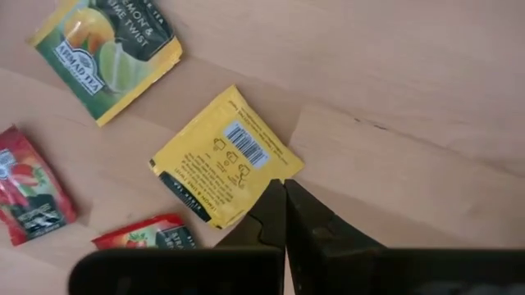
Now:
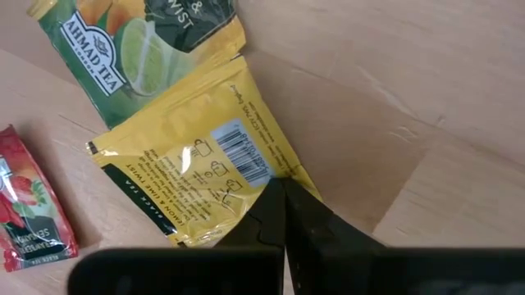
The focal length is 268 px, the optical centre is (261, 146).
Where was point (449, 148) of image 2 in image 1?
[312, 107]
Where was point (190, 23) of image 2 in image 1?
[146, 42]
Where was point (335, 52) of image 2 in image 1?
[238, 55]
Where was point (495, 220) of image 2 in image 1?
[344, 148]
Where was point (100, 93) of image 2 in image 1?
[86, 94]
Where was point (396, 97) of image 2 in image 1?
[277, 79]
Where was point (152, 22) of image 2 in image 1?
[120, 43]
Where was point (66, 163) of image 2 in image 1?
[61, 150]
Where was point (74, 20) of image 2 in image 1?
[63, 45]
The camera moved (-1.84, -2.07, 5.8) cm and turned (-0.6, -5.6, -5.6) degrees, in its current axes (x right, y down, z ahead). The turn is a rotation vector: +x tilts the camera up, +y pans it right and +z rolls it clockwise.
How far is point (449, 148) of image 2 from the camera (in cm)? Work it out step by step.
Match in image 1: (312, 107)
Lens distortion: small
With the camera's turn undone = (312, 107) rotated by (0.6, 5.6, 5.6) degrees = (344, 110)
Parallax in x = 344 - 449 = -105 px
Pixels from centre = 344 - 261 = 83 px
Depth = (focal length · move right - pixels from centre · move ahead) / parallax = (268 · (-1.84) - 83 · 5.8) / (-105) = (-493.12 - 481.4) / (-105) = -974.52 / (-105) = 9.3 cm
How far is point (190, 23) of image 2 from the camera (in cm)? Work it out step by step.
Match in image 1: (146, 42)
Lens distortion: small
With the camera's turn undone = (146, 42) rotated by (0.6, 5.6, 5.6) degrees = (186, 33)
Parallax in y = 33 - 23 = 10 px
Pixels from centre = 33 - 146 = -113 px
Depth = (focal length · move down - pixels from centre · move ahead) / parallax = (268 · (-2.07) - (-113) · 5.8) / 10 = (-554.76 - (-655.4)) / 10 = 100.64 / 10 = 10.1 cm
